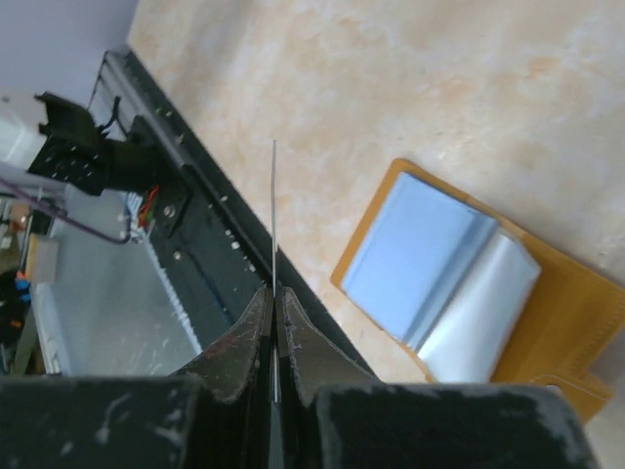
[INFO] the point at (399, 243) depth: 10.9 inches.
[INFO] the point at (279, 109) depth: 15.1 inches.
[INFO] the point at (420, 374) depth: 10.7 inches.
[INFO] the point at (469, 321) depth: 9.1 inches.
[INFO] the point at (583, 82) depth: 8.7 inches.
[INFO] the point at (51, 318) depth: 31.7 inches.
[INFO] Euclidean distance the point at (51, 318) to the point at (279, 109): 27.8 inches.
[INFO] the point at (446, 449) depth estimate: 1.2 inches.
